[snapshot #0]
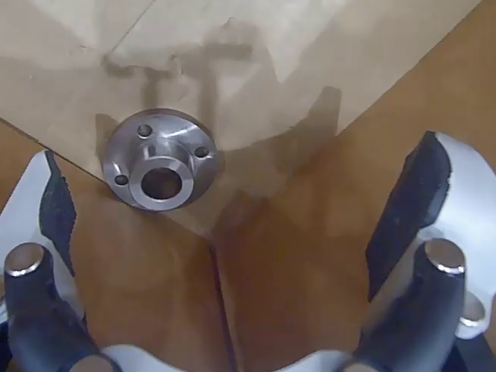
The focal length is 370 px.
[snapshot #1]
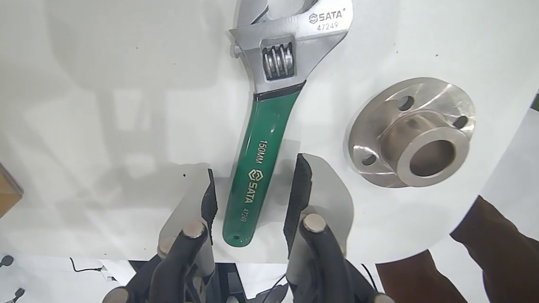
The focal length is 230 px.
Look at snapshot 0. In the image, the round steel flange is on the left.
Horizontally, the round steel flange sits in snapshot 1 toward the right.
